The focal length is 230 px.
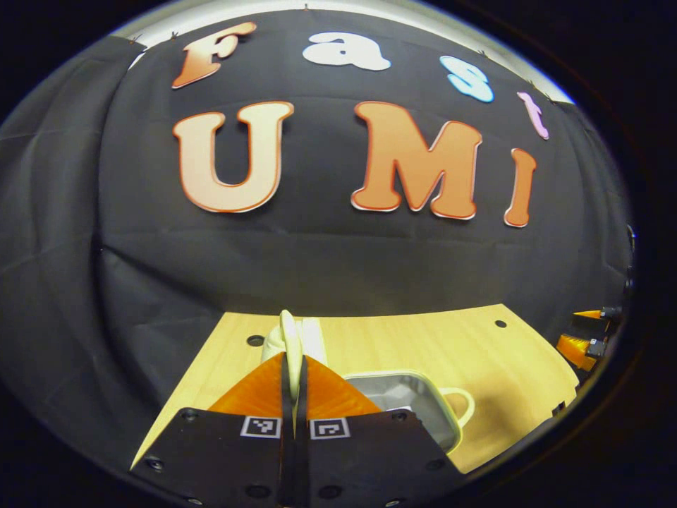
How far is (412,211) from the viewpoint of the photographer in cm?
59.8

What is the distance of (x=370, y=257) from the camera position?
0.650 metres

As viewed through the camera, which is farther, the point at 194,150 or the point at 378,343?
the point at 378,343

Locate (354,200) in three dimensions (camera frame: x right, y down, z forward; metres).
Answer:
(0.044, -0.155, 0.562)

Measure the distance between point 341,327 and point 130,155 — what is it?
93.9cm

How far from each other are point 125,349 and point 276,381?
0.808 m

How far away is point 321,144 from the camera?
0.498m

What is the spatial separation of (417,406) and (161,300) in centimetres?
83.2

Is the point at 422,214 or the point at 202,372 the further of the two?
the point at 422,214

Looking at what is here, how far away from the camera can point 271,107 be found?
435 millimetres

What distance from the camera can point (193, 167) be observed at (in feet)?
1.554

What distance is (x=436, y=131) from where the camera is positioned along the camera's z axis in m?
0.497

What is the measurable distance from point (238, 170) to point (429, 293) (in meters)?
0.735

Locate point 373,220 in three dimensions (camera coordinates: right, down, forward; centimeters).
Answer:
(9.6, -10.2, 60.0)

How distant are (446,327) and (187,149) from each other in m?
1.040

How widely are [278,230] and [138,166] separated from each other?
0.509 m

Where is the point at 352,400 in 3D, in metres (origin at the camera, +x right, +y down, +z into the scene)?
(0.010, 0.077, 0.086)

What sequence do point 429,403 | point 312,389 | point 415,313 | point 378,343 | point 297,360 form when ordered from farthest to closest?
1. point 415,313
2. point 378,343
3. point 429,403
4. point 297,360
5. point 312,389

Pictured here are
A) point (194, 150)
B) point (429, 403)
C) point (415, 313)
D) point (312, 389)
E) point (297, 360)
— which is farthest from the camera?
point (415, 313)

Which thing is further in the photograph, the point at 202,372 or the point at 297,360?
the point at 202,372

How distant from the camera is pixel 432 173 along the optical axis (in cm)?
55.0

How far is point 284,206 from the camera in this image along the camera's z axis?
21.82 inches

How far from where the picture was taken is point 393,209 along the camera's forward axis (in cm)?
58.5
